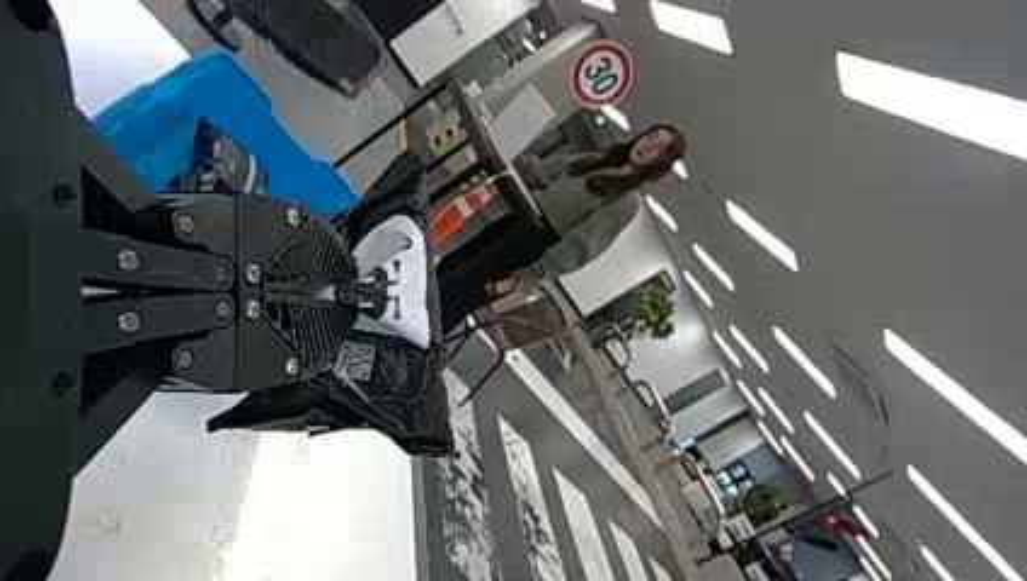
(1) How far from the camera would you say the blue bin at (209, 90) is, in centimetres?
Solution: 54.9 cm
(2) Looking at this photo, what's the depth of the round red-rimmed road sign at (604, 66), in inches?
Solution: 140.4 in
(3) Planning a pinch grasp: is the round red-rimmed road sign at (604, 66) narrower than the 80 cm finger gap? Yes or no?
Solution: Yes
